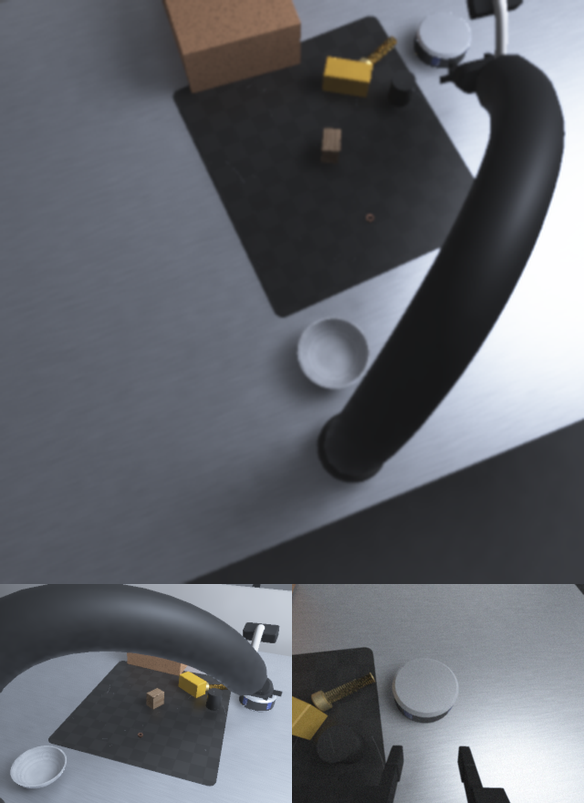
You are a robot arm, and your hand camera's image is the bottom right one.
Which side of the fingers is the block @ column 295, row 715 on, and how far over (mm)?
left by 139
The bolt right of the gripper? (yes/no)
no
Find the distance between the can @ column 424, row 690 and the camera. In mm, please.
195
